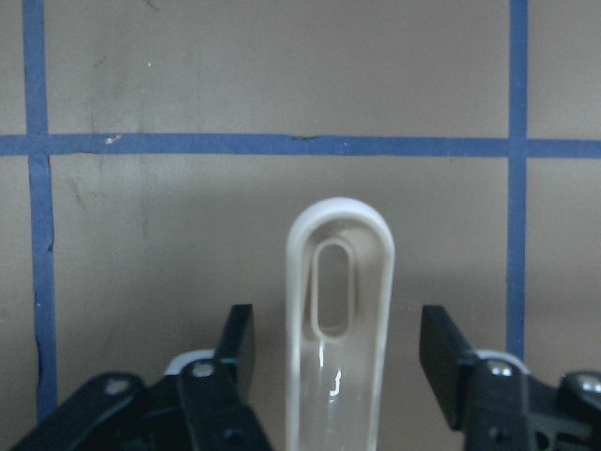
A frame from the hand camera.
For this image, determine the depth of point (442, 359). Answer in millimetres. 124 mm from the camera.
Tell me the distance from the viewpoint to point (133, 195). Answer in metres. Close to 0.210 m.
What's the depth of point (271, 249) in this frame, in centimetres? About 21.4 cm.
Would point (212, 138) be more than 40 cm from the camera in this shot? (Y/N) N
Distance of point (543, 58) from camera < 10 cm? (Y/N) N
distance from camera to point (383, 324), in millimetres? Approximately 180 mm.
